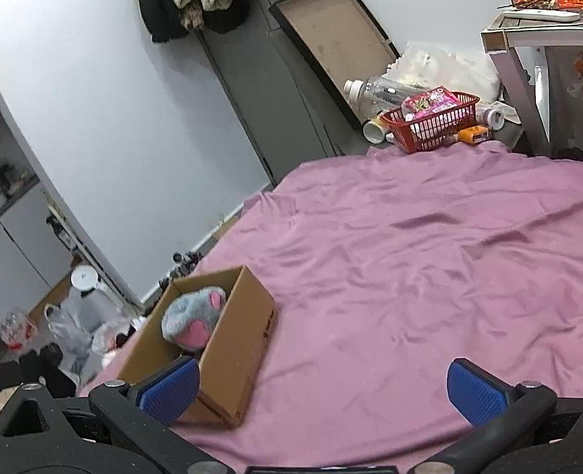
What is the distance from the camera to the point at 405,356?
383 millimetres

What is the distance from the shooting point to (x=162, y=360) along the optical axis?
1.722 feet

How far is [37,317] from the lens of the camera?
2228 millimetres

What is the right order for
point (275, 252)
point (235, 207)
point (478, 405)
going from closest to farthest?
1. point (478, 405)
2. point (275, 252)
3. point (235, 207)

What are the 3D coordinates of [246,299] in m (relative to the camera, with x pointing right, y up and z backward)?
(-0.058, -0.080, -0.494)

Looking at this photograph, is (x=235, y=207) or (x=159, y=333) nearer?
(x=159, y=333)

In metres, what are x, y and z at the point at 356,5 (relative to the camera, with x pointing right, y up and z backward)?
(0.192, 0.743, -1.068)

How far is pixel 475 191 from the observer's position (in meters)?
0.545

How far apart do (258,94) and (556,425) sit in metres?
1.773

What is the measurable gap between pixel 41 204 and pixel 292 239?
7.612ft

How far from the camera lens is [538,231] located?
16.53 inches

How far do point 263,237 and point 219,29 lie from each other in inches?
43.06

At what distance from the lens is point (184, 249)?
1742 mm

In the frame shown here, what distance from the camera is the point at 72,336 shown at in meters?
1.596

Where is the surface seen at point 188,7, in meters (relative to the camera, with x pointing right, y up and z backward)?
(-0.414, 0.894, -1.280)

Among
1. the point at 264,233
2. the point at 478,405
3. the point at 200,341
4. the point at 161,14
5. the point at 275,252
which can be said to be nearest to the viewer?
the point at 478,405

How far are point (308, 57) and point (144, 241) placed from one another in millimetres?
1074

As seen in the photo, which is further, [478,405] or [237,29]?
[237,29]

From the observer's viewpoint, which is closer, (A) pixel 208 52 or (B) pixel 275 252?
(B) pixel 275 252

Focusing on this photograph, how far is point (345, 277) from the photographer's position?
1.762 feet

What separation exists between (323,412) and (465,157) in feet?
1.661

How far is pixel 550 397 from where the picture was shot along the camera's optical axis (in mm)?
71
